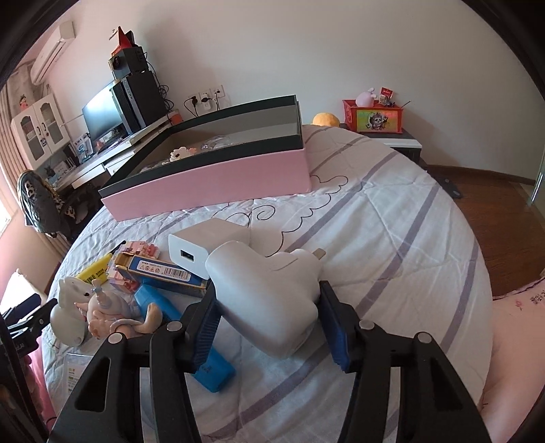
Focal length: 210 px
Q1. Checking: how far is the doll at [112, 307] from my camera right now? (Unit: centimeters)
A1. Approximately 11.3 centimeters

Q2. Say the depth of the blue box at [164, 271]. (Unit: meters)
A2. Approximately 0.135 meters

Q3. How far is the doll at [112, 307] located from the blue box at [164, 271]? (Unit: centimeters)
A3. Approximately 5.0 centimeters

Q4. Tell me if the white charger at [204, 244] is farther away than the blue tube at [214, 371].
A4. Yes

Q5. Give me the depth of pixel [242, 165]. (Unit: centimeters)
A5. Approximately 18.4 centimeters

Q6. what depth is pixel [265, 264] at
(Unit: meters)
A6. Approximately 0.098 meters

